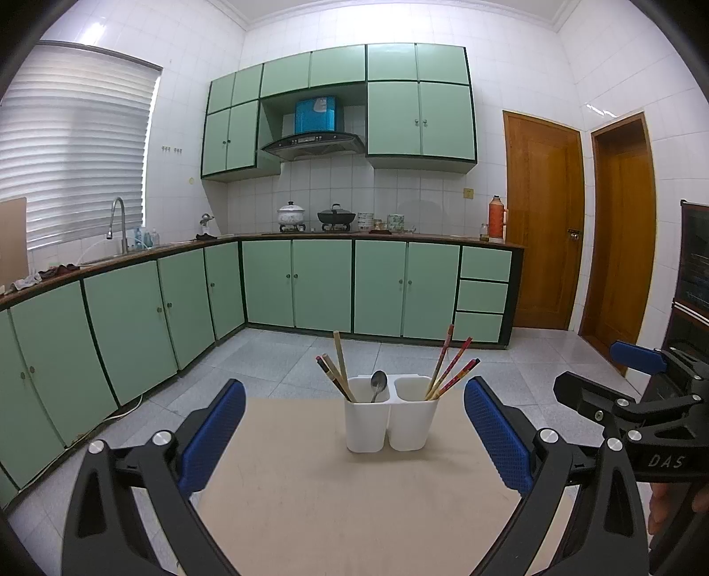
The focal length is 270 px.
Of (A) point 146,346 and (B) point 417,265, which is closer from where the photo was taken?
(A) point 146,346

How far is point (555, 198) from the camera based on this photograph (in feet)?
6.04

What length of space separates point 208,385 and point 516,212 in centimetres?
267.5

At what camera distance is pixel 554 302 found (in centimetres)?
211.2

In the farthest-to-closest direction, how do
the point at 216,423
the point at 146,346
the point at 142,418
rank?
the point at 146,346
the point at 142,418
the point at 216,423

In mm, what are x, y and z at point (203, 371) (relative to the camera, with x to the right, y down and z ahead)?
(-963, 450, 1498)

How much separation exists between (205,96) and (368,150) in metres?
1.77

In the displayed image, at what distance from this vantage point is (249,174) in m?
2.16

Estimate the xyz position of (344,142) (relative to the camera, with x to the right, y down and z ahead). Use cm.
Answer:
(-7.1, -118.4, 178.7)

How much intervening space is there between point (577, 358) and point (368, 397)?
2127mm

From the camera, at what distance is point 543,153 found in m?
1.74

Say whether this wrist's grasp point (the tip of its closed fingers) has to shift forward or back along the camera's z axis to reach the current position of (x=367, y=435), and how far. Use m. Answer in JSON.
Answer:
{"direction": "forward", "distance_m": 0.274}

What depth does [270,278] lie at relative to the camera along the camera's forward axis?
2.05 m

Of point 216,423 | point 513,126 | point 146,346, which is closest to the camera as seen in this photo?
point 216,423

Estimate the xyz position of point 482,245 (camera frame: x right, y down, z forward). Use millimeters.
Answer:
(852, -374, 1646)

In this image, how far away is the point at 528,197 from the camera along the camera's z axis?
6.266ft

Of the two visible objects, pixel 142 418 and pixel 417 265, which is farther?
pixel 417 265

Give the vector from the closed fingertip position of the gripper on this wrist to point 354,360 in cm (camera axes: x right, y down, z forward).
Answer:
(-0.1, 35.2, 160.9)

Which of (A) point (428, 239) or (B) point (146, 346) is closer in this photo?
(B) point (146, 346)

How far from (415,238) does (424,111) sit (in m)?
0.95

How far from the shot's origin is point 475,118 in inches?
71.11

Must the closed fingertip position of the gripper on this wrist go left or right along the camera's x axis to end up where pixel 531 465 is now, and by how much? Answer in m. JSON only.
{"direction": "right", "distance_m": 0.058}

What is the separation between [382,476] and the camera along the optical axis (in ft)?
1.21

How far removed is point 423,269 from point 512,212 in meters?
1.09

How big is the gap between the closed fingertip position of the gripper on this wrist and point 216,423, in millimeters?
69

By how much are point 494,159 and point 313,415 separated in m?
2.38

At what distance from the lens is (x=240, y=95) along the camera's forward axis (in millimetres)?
1724
